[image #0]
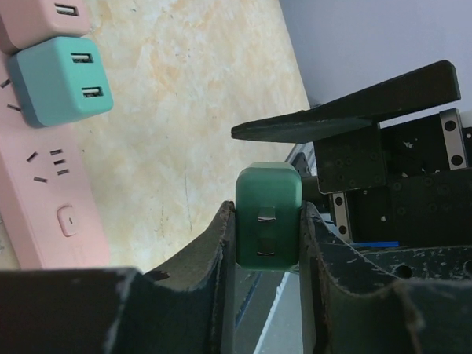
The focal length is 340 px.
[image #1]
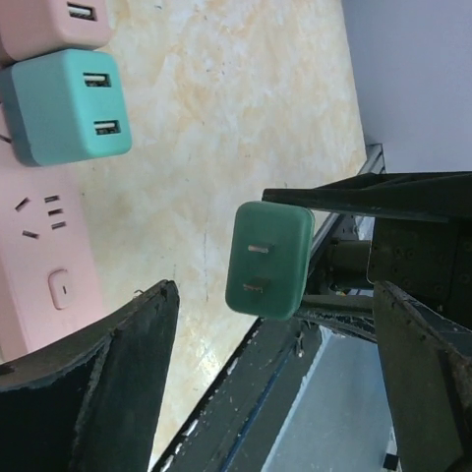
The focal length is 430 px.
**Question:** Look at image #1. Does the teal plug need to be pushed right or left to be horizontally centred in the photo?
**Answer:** Right

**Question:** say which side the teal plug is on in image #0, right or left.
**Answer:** Left

